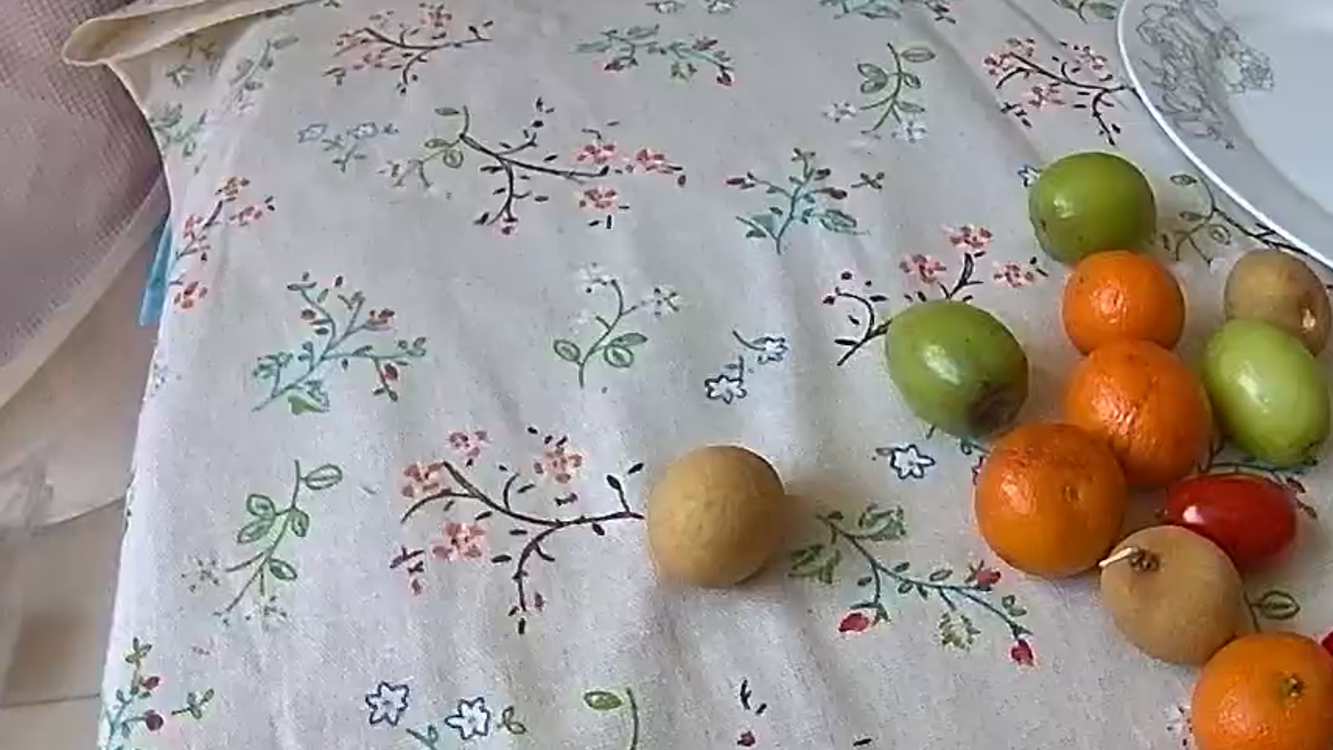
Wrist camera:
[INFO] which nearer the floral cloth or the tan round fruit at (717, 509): tan round fruit
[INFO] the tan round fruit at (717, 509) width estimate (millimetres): 28
